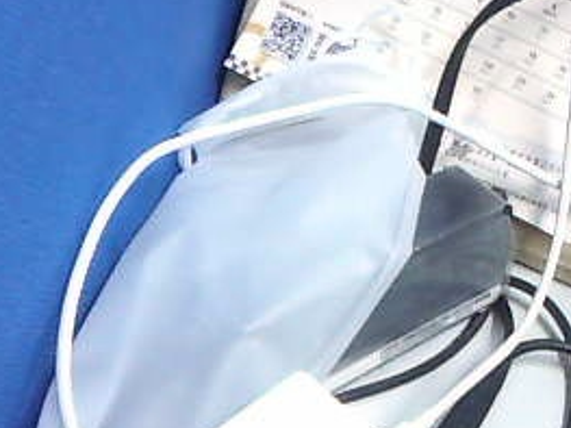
The camera sees pixel (528, 144) at a depth of 36.2 cm.
Between pixel (61, 381) and pixel (513, 44), the one closer to the camera is pixel (61, 381).
Pixel (263, 146) appears at a camera distance of 36.9 cm.
Straight-line distance, pixel (263, 146) to pixel (441, 392): 11.0 cm.
In the real scene, pixel (513, 44) and pixel (61, 381) are separated by 19.4 cm, point to point.
The depth of pixel (539, 222) is 36.1 cm.
Measured in 3D, the distance from pixel (415, 66) to pixel (528, 144) is 5.5 cm.
